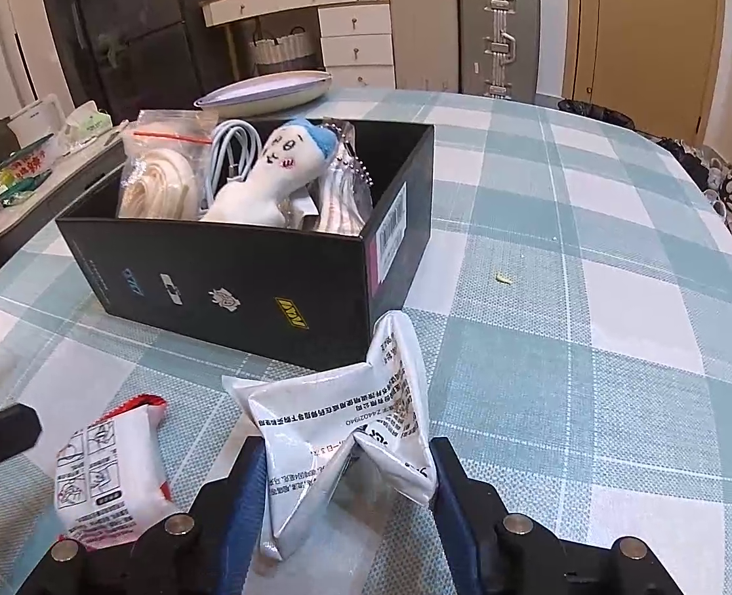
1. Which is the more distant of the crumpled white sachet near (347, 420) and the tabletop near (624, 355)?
the tabletop
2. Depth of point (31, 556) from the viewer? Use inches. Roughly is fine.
4 in
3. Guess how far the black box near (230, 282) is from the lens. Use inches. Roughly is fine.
6 in
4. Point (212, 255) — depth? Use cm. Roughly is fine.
15 cm
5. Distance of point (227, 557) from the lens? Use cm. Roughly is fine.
7 cm
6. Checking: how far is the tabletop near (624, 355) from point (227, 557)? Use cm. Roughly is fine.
20 cm
